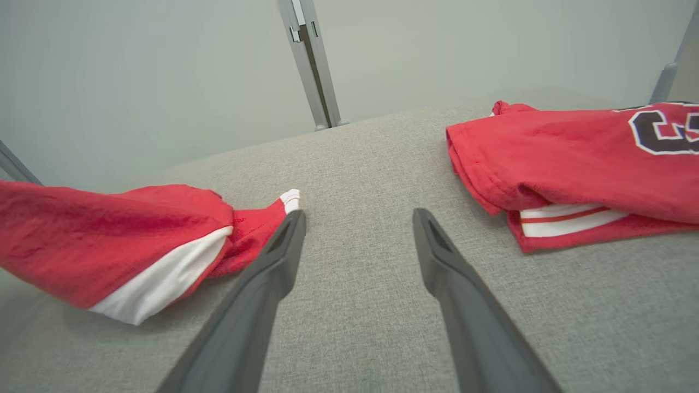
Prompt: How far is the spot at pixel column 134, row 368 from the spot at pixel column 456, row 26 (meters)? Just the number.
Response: 0.856

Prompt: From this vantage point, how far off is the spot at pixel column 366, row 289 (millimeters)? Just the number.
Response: 190

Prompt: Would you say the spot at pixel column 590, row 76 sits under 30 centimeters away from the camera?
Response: no

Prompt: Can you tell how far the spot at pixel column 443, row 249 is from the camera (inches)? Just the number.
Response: 3.3

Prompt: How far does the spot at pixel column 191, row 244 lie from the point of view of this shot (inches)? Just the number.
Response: 7.7

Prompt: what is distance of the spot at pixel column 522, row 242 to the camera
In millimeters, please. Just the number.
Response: 183

